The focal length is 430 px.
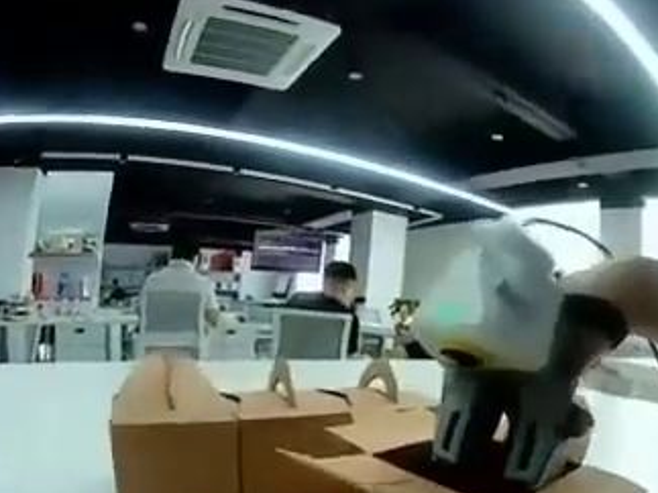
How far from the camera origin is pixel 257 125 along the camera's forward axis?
4080mm

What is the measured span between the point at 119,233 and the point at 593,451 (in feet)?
19.810

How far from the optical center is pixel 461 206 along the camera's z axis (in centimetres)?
550.4

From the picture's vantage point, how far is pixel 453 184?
4.961m

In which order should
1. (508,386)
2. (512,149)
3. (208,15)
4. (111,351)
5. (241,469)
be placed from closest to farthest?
(508,386) < (241,469) < (208,15) < (111,351) < (512,149)

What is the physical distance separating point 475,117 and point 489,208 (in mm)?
1993

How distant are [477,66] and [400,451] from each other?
10.249 ft

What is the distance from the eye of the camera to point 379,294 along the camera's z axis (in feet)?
18.635

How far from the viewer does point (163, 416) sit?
0.267 metres

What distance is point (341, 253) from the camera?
6156 millimetres

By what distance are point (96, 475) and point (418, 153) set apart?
4518mm

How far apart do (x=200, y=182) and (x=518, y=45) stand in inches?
168.60

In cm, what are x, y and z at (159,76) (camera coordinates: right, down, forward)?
(-139.3, -144.3, 312.5)

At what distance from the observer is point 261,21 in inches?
86.68

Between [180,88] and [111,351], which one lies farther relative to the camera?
[180,88]

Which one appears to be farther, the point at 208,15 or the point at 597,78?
the point at 597,78

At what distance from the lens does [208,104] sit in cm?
364.9

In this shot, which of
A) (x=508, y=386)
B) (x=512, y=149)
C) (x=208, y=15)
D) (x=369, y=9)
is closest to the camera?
(x=508, y=386)

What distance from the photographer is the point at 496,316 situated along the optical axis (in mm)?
194

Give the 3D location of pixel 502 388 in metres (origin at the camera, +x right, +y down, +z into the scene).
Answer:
(0.108, 0.086, 0.241)

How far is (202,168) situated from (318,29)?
3210 millimetres

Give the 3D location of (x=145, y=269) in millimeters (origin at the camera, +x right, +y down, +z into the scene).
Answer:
(-2506, 191, 5502)
